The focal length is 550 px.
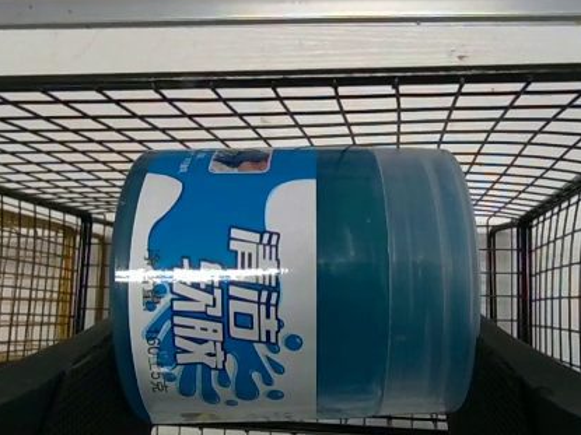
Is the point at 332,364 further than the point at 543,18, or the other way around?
the point at 543,18

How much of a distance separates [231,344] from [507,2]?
13.55 inches

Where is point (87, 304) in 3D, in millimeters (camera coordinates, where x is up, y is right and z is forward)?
(-55, -128, 353)

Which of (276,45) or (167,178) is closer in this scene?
(167,178)

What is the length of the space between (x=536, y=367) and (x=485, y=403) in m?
0.015

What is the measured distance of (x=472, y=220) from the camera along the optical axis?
100mm

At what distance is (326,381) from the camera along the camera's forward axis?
96 mm

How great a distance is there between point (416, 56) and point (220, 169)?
0.943ft

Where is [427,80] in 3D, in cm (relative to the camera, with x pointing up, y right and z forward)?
(2.8, 2.8, 11.1)

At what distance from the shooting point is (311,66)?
0.367 m

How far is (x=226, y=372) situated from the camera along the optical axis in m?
0.095

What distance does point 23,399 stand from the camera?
7.9cm

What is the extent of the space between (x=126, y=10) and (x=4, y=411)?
1.239ft

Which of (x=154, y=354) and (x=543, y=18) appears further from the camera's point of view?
(x=543, y=18)

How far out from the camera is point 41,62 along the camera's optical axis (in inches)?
15.99

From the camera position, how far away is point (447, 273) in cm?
9.4

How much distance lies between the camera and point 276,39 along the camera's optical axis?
37.7cm

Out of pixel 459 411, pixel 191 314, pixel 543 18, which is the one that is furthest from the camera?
pixel 543 18

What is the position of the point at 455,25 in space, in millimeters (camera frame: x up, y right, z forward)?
(126, 109, 358)

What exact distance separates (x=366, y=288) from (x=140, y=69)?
0.341m

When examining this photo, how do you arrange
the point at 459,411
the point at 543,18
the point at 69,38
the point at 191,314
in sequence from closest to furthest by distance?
the point at 191,314
the point at 459,411
the point at 543,18
the point at 69,38

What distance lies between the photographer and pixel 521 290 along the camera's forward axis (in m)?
0.306

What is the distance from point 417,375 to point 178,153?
6.2 centimetres
